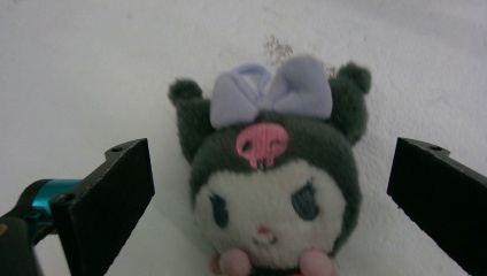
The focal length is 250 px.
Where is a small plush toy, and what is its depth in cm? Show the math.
Pixel: (269, 136)
Opposite edges: (192, 165), (355, 165)
Apparent span = 355 - 192 = 163 px
Actual span ≈ 5.7 cm
Depth = focal length × actual span / apparent span = 250 × 5.7 / 163 = 8.7 cm
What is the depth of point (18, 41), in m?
0.19
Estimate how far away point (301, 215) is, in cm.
7.6
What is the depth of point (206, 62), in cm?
15.8
